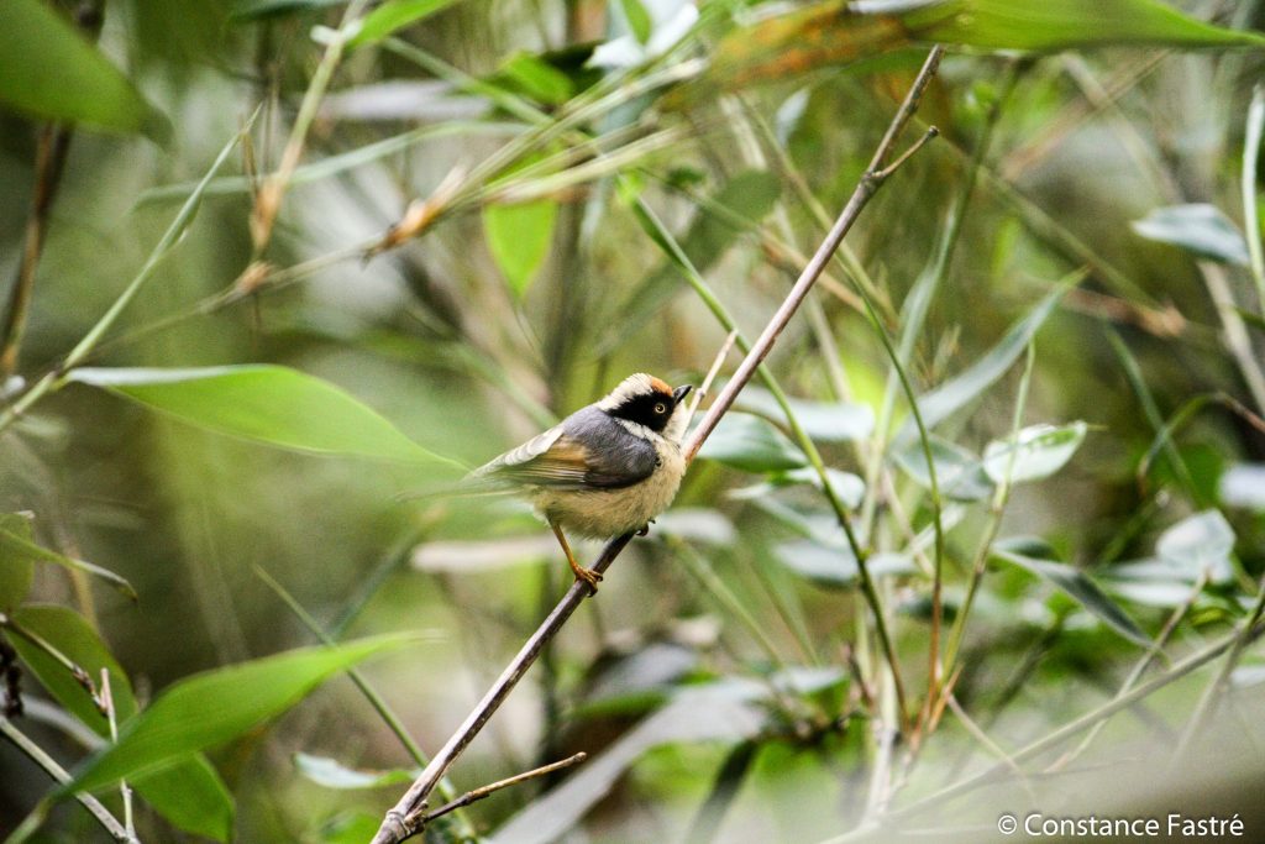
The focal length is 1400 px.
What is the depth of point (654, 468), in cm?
48.3
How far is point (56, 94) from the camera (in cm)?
33.3
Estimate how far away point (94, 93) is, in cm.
33.7
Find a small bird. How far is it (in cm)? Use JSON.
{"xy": [599, 466], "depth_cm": 48.7}
